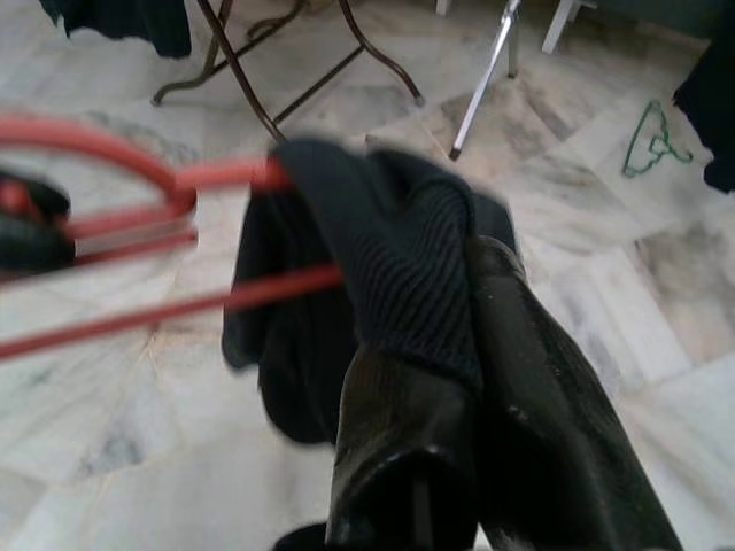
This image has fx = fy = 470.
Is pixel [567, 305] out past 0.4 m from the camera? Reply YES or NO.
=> YES
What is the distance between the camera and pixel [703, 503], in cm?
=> The camera is 80.4 cm from pixel [703, 503].
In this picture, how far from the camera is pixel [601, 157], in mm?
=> I'd estimate 1239 mm.
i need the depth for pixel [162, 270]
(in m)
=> Roughly 0.989 m.
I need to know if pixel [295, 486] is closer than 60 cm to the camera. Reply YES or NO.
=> NO
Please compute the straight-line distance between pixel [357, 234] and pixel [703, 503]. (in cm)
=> Roughly 101.7 cm in a straight line.
